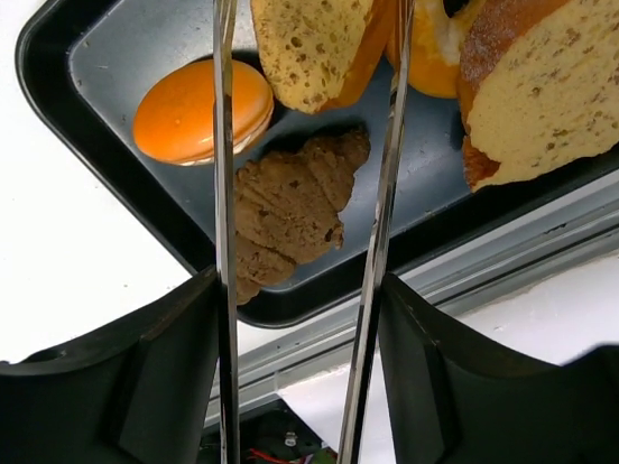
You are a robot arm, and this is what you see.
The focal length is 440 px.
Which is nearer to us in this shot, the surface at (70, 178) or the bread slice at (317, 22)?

The bread slice at (317, 22), by the look of it.

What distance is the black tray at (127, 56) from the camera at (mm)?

It's about 253 millimeters away.

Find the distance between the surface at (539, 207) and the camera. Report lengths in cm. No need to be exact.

About 27 centimeters.

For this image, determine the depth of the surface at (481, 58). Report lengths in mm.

Roughly 178 millimeters from the viewpoint.

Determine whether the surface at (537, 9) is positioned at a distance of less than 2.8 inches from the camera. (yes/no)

No

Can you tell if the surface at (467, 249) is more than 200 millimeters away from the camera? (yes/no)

Yes

